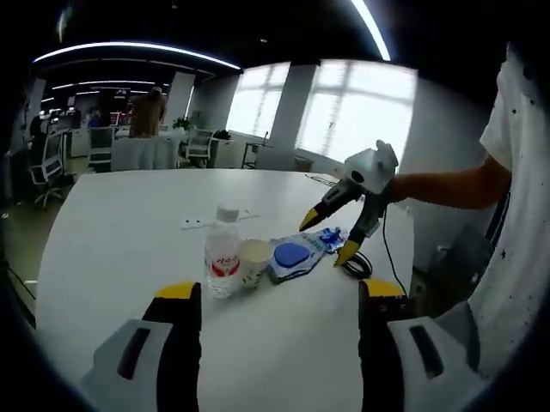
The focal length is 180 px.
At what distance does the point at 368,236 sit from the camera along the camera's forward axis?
264mm

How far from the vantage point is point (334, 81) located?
2391 mm

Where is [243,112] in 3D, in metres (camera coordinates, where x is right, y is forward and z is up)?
(-0.877, 3.910, 2.216)

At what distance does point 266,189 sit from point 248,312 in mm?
736

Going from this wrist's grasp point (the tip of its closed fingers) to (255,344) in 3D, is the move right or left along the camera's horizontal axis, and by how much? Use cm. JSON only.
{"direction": "left", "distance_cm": 3.5}

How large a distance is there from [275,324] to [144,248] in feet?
1.074

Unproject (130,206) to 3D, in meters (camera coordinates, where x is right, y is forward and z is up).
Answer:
(-0.490, 0.442, -0.009)

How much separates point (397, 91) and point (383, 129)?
656 millimetres

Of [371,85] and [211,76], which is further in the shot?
[211,76]

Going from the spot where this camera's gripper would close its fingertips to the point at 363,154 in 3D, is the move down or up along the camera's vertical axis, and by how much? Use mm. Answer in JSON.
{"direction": "up", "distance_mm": 126}

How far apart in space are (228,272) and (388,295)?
0.240 metres

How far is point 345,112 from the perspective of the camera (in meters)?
2.387

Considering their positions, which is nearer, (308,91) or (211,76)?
(308,91)

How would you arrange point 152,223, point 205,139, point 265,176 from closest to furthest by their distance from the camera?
point 152,223, point 265,176, point 205,139

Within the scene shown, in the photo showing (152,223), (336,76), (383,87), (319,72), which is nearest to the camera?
(152,223)

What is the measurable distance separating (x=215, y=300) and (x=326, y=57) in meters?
3.546

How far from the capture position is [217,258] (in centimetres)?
24.7

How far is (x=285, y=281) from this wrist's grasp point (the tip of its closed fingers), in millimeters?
280

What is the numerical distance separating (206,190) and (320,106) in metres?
2.648

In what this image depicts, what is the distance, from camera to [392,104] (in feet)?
6.162

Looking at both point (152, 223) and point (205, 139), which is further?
point (205, 139)

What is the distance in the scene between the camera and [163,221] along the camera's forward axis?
444 mm

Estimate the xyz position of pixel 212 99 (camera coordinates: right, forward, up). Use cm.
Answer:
(-210.4, 470.7, 324.8)

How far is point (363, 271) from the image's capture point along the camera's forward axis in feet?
1.531

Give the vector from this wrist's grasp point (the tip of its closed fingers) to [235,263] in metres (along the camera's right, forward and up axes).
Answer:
(-0.068, 0.142, -0.042)

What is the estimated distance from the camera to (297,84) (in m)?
2.797

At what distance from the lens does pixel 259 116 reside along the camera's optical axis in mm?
3582
